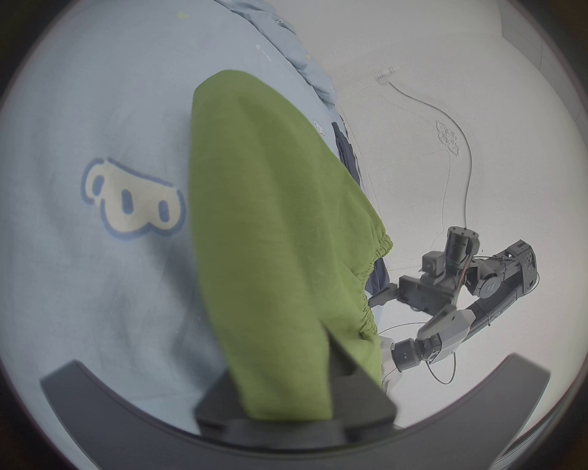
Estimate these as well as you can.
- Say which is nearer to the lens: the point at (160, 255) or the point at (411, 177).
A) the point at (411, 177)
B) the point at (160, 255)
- B
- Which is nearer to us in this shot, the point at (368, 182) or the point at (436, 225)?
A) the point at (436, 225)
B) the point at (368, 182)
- A
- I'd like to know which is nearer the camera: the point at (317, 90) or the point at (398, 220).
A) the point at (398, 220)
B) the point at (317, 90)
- B
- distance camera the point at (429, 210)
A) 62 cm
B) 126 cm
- A
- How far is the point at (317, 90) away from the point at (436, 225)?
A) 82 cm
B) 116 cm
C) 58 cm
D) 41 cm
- A
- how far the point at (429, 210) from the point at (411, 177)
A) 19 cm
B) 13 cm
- A
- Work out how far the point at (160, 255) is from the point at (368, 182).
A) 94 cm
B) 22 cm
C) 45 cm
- A
